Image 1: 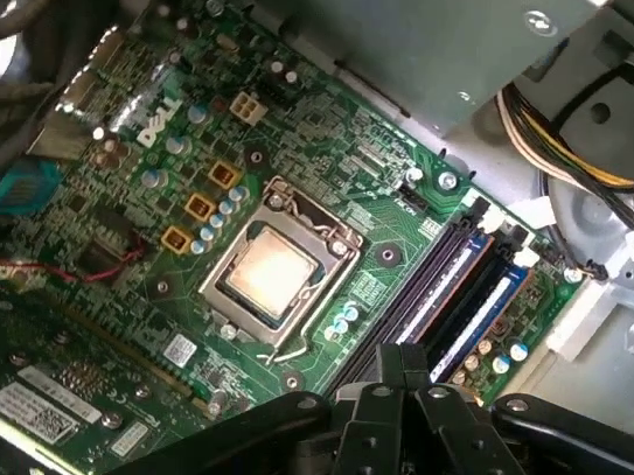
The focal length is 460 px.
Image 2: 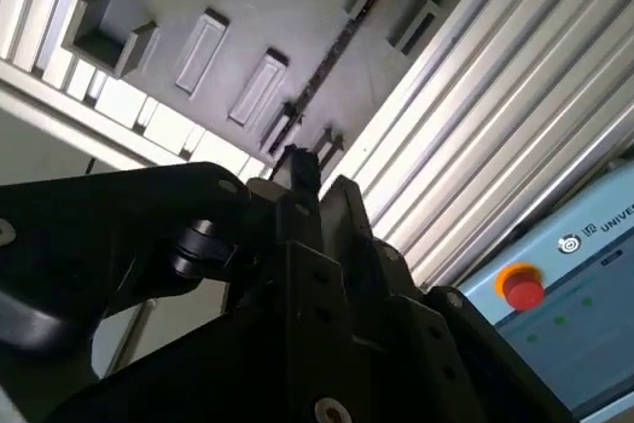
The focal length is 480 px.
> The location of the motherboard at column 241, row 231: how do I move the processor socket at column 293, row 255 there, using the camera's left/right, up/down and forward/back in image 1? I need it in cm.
2.4 to the left, then 1.0 up, then 0.2 forward
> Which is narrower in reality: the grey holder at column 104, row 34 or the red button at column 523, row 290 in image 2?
red button
